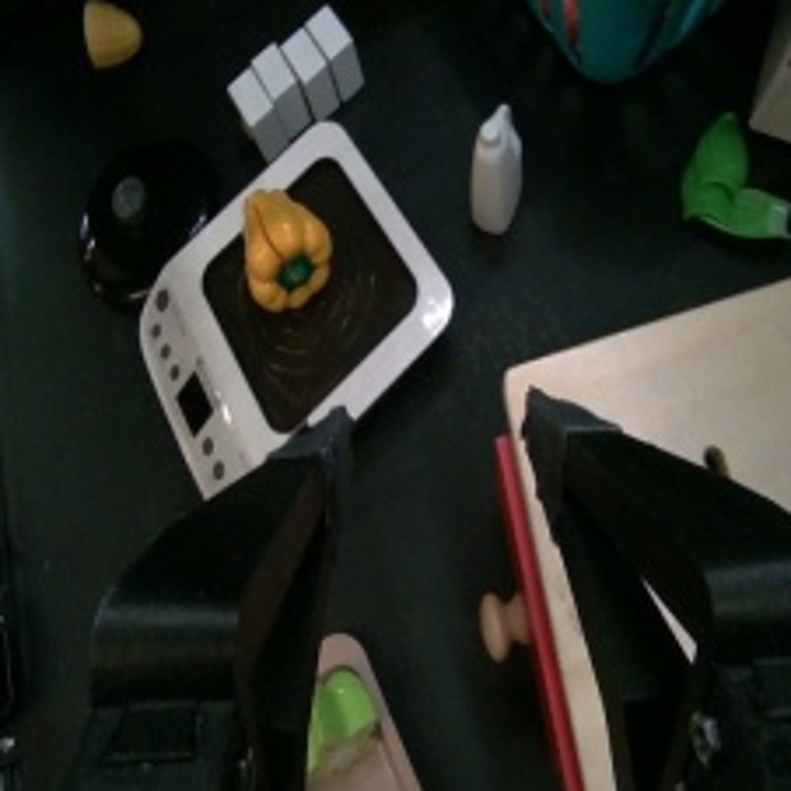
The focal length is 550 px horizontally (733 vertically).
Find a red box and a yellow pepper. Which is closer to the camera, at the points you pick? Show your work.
Red box: pixel (540, 631), depth ≈ 22.7 cm
Yellow pepper: pixel (285, 246), depth ≈ 31.7 cm
Comparison: 22.7 < 31.7
Closer: red box
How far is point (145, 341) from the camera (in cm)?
37.3
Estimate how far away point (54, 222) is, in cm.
44.3
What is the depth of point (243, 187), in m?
0.42
